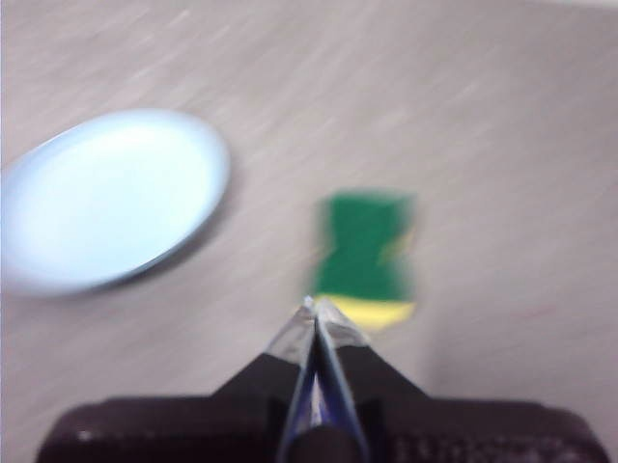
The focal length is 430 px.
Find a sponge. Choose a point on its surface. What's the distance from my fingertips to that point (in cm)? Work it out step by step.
Where the fingertips would meet: pixel (316, 314), depth ≈ 13.4 cm
Sponge: pixel (361, 277), depth ≈ 30.6 cm
Forward = object depth - fingertip depth = 30.6 - 13.4 = 17.2 cm
Right of the fingertips ≈ 3.2 cm
Down from the fingertips ≈ 0.7 cm
Straight-line distance = sqrt(forward^2 + right^2 + down^2) = sqrt(17.2^2 + 3.2^2 + 0.7^2) = 17.5 cm
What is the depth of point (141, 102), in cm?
50.2
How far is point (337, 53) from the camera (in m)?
0.548
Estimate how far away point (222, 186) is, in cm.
41.2
